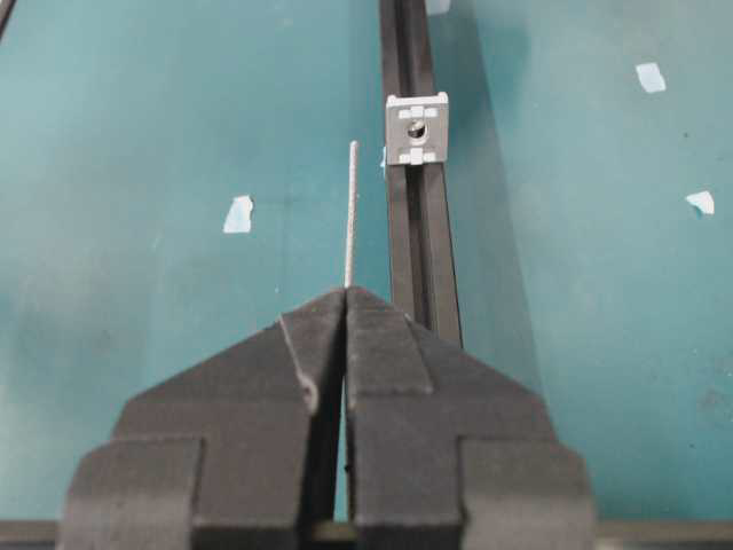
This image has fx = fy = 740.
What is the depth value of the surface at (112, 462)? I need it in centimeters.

7.2

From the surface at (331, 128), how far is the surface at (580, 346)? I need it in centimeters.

13.9

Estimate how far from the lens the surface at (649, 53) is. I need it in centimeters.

33.3

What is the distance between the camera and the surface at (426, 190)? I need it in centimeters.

24.5

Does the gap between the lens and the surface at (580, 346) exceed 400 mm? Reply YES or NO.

NO

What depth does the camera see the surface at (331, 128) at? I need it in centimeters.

31.7

